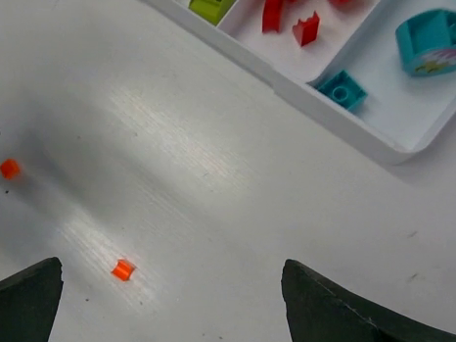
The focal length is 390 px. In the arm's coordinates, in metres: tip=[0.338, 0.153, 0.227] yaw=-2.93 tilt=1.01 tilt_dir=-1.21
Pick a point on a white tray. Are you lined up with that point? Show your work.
White tray: pixel (405, 111)
Spot straight below the gripper: (233, 266)
Offset right in the image ≈ 0.153 m
Offset up in the image ≈ 0.136 m
Image right, in the arm's axes = (cos(yaw), sin(yaw)) = (cos(-2.93), sin(-2.93)) = (-0.978, -0.210)
Image up, in the arm's axes = (-sin(yaw), cos(yaw)) = (0.210, -0.978)
Move = offset right * image right + offset up * image up = 0.153 * (-0.978, -0.210) + 0.136 * (0.210, -0.978) = (-0.121, -0.165) m
Target = tip + move = (0.338, 0.153) + (-0.121, -0.165) = (0.217, -0.012) m
Length of the move = sqrt((-0.121)^2 + (-0.165)^2) = 0.205 m
Lined up (within 0.02 m)? 0.205 >= 0.02, so no
